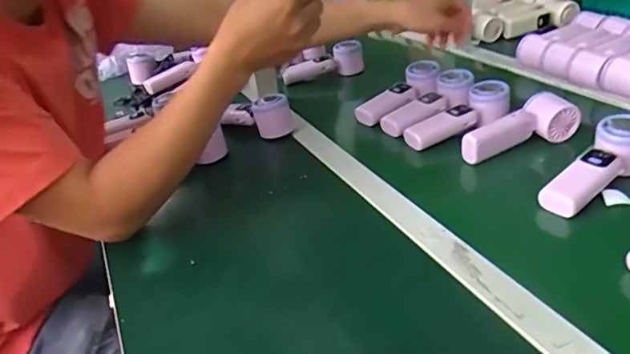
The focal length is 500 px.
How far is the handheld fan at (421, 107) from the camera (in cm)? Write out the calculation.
Endpoints: (379, 124), (473, 77)
True span ~ 16.0 cm
Apparent span = sqrt((473 - 379)**2 + (124 - 77)**2) = 105 px
Depth = focal length * true span / apparent span = 500 * 16.0 / 105 = 76.2 cm
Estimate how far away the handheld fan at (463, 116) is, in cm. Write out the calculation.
Endpoints: (405, 142), (510, 89)
True span ~ 16.7 cm
Apparent span = sqrt((510 - 405)**2 + (142 - 89)**2) = 118 px
Depth = focal length * true span / apparent span = 500 * 16.7 / 118 = 70.8 cm
